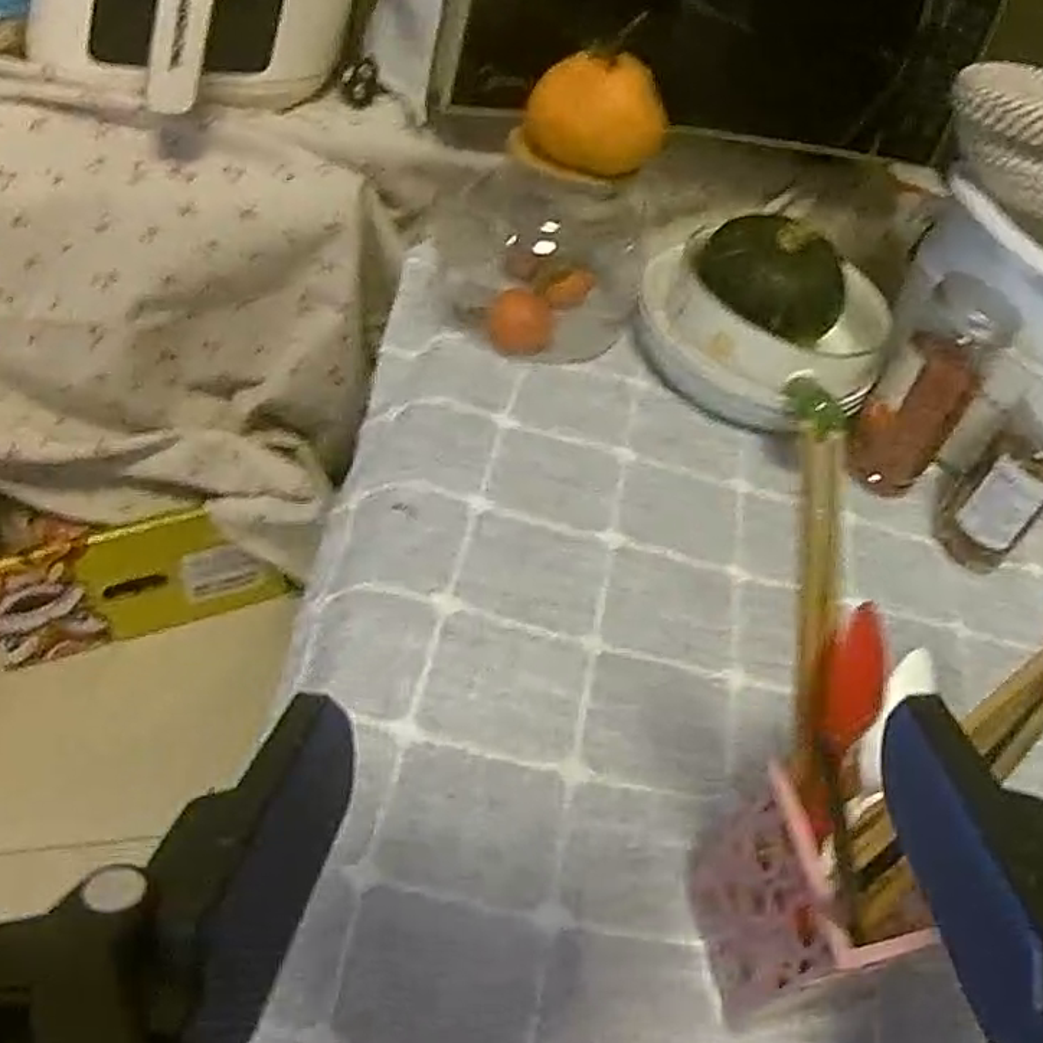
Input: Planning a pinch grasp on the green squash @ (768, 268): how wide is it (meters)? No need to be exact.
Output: Probably around 0.10 m.
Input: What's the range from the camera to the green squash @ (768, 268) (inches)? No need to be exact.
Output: Maybe 21 in.
